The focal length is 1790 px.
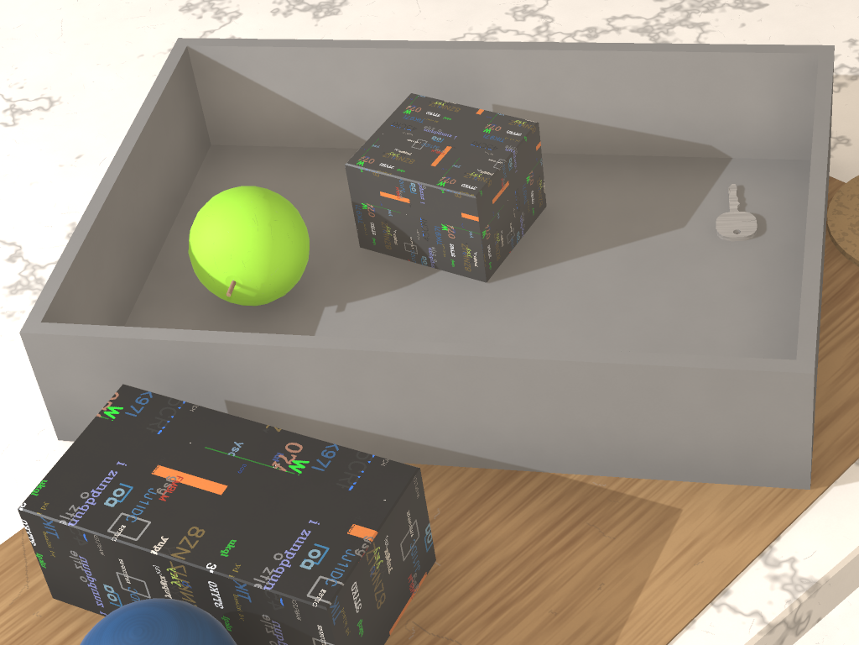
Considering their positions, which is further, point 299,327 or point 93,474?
point 299,327

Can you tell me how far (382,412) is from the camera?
0.861 meters

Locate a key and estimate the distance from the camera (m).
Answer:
[736,221], 0.982 m

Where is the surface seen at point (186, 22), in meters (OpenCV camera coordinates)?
(-0.166, -0.205, 1.220)

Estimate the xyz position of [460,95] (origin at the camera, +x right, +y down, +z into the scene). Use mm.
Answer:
(18, -132, 1037)

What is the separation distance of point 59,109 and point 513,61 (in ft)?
1.052

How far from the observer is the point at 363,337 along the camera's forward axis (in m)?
0.951

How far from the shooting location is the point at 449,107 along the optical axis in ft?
3.266

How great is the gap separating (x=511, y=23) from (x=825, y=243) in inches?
11.82

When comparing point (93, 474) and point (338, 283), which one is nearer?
point (93, 474)

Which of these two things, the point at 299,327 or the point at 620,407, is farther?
the point at 299,327

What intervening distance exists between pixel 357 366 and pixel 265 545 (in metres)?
0.113

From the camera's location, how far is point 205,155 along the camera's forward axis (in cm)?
109.1

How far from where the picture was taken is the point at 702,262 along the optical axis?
3.162 feet

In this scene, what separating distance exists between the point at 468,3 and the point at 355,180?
0.270 metres

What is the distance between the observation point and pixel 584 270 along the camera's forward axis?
97.0 centimetres

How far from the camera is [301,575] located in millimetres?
751

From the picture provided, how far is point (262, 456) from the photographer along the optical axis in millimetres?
806
